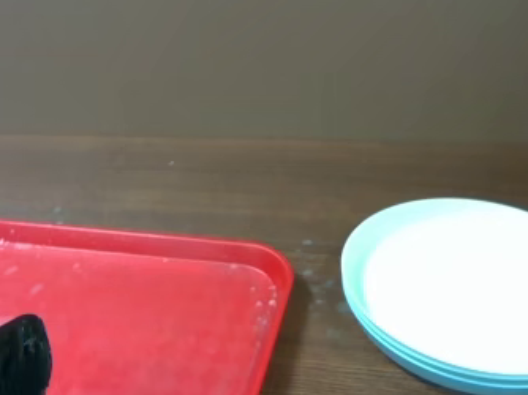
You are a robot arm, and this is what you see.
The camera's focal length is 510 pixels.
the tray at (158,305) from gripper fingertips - 0.31m
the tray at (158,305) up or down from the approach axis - down
